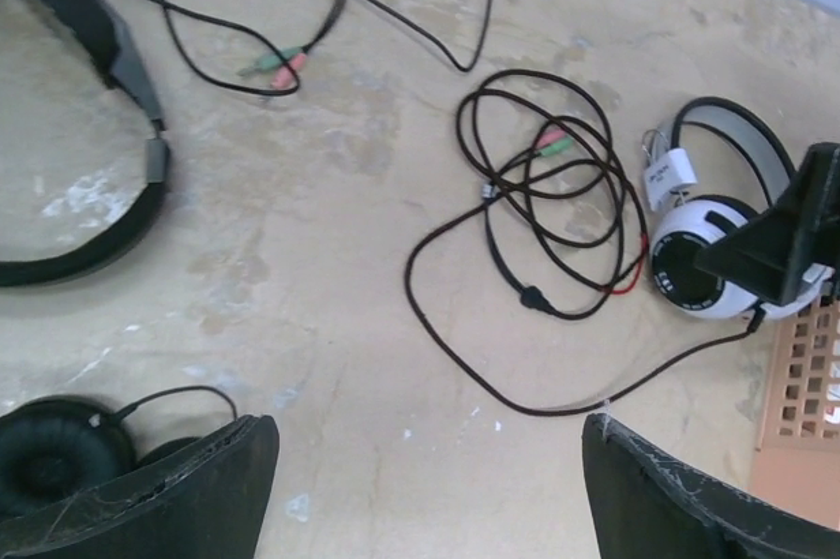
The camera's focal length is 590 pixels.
### Using pixel coordinates with the origin at the top-left corner, does the headphones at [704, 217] have a smaller x value than the round padded earcup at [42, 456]?
[A] yes
[B] no
[B]

### Scanning the picture left to right like English text, which would you reach first, the headphones or the round padded earcup?
[A] the round padded earcup
[B] the headphones
[A]

### If you convert top-origin pixel y to y-up coordinates using y' = height - y, which has the larger y', the headphones or the round padded earcup?
[A] the headphones
[B] the round padded earcup
[A]

